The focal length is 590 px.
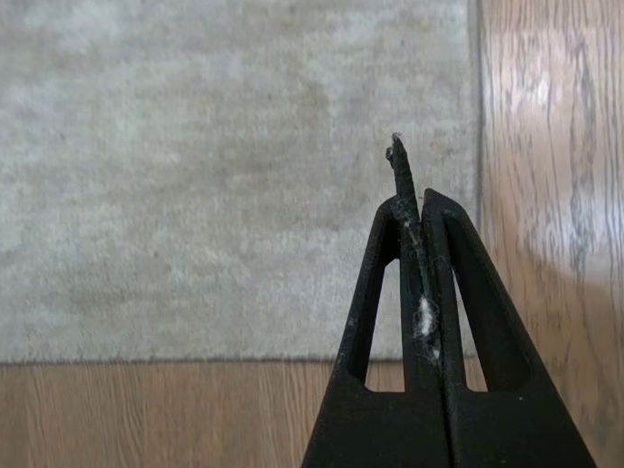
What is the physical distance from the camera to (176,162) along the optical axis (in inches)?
25.13

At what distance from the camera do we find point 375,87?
0.608 meters

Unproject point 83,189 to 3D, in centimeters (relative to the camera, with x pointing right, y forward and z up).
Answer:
(-24.0, 65.4, 4.8)

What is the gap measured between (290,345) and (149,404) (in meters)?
0.169

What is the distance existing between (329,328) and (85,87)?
366mm

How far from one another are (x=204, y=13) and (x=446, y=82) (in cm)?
26.6

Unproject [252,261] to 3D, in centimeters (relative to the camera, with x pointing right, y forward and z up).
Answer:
(-5.9, 62.1, -2.8)

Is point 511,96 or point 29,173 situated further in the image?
point 29,173

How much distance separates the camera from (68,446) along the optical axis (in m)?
0.659

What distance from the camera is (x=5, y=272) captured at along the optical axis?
66.7cm

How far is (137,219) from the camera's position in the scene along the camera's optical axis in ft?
2.111

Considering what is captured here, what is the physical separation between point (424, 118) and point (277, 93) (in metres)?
0.154

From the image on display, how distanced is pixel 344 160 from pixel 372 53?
0.115 m

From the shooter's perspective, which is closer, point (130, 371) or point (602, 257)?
point (602, 257)

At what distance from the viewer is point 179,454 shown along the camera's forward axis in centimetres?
63.9

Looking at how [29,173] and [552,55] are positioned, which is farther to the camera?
[29,173]

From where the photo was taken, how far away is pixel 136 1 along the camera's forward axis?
65.1 cm

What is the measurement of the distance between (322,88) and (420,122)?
108 mm

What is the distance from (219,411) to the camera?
63.4cm

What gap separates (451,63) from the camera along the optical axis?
596 millimetres

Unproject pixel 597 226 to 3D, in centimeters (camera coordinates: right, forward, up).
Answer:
(29.5, 58.2, 0.8)
